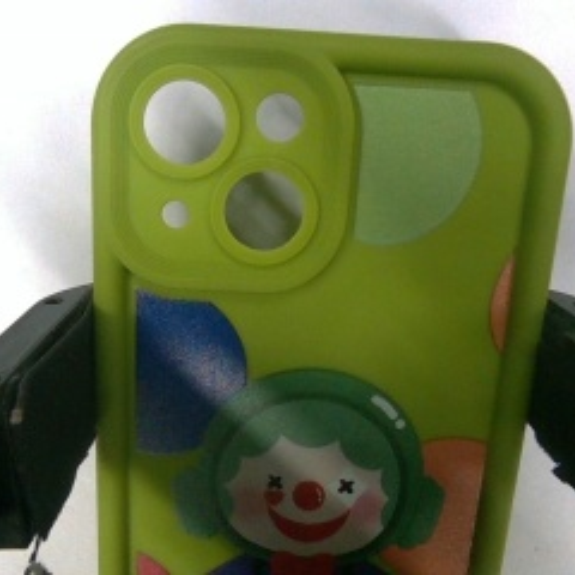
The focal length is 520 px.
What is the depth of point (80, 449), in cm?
7.9
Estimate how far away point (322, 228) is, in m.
0.08
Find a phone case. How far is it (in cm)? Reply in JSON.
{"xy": [331, 166], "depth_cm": 7.5}
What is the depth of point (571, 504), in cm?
12.3
